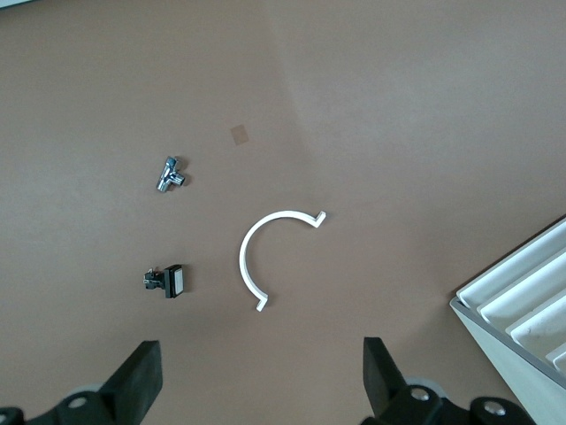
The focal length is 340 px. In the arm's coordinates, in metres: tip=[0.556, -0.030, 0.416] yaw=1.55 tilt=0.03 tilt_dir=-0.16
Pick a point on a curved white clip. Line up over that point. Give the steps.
Curved white clip: at (284, 214)
Spot straight below the gripper: (280, 224)
Gap right in the image ≈ 0.007 m
Gap up in the image ≈ 0.017 m
Image right, in the arm's axes = (cos(yaw), sin(yaw)) = (cos(1.55), sin(1.55)) = (0.021, 1.000)
Image up, in the arm's axes = (-sin(yaw), cos(yaw)) = (-1.000, 0.021)
Move = gap right × image right + gap up × image up = 0.007 × (0.021, 1.000) + 0.017 × (-1.000, 0.021) = (-0.017, 0.007) m
Target = tip + move = (0.556, -0.030) + (-0.017, 0.007) = (0.539, -0.023) m
Distance to move = √((-0.017)² + 0.007²) = 0.018 m
Lined up to begin with (within 0.02 m)? 0.018 < 0.02, so yes
